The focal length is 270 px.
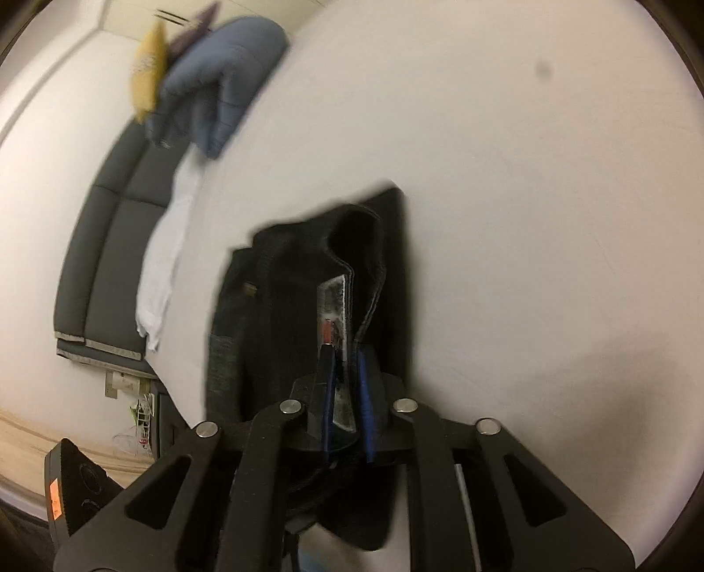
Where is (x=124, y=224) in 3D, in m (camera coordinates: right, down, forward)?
(-1.383, -0.406, 1.202)

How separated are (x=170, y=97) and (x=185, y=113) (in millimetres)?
104

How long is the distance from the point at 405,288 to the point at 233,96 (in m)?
0.851

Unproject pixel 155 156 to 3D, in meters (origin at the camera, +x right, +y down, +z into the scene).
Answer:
(-1.223, -0.845, 1.226)

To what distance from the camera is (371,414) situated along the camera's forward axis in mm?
80

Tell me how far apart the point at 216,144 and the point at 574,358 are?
40.66 inches

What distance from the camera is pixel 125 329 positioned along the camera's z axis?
46.64 inches

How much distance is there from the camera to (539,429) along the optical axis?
0.294ft

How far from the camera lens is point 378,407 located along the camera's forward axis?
0.082 m

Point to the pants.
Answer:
(282, 308)

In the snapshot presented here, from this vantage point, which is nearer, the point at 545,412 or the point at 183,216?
the point at 545,412

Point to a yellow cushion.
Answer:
[147, 71]

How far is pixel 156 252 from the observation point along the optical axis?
1.017 meters

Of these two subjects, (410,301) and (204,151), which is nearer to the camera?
(410,301)

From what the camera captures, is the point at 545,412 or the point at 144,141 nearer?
the point at 545,412

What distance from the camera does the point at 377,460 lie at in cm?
6.9

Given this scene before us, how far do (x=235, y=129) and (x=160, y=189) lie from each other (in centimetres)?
103.1

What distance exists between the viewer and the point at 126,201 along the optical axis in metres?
1.199

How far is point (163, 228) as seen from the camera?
3.570 ft

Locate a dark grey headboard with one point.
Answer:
(113, 228)
